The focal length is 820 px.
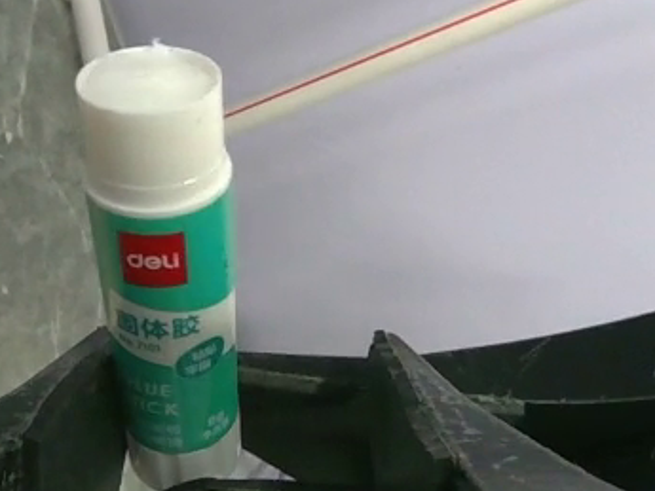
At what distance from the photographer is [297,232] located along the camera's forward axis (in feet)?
2.77

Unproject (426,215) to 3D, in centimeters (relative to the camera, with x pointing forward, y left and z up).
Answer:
(79.9, -9.4, 2.9)

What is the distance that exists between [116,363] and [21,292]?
1.631 ft

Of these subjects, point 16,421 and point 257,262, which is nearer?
point 16,421

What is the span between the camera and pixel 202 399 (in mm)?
124

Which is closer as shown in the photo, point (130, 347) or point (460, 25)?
point (130, 347)

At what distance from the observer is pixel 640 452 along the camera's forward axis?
17.7 centimetres

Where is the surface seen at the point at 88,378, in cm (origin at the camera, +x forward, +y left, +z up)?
(11.4, 3.4, -1.9)

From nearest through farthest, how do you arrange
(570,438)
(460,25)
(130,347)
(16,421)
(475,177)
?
1. (16,421)
2. (130,347)
3. (570,438)
4. (460,25)
5. (475,177)

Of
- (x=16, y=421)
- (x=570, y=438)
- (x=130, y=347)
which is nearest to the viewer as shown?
(x=16, y=421)

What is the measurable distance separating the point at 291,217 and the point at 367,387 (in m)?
0.69

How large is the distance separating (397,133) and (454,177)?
0.07 m

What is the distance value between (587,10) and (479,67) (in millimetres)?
101

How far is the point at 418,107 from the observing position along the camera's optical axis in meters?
0.77

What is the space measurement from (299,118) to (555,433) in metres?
0.67

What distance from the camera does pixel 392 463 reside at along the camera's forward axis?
11.8 cm

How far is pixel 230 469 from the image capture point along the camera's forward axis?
140 mm

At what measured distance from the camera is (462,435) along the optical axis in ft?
0.31

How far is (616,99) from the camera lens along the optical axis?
72.5 cm

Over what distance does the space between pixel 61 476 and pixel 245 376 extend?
53 millimetres

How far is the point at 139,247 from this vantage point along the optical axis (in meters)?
0.10

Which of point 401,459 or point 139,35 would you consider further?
point 139,35

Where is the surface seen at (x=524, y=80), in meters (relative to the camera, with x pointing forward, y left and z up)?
(0.741, -0.175, 0.147)
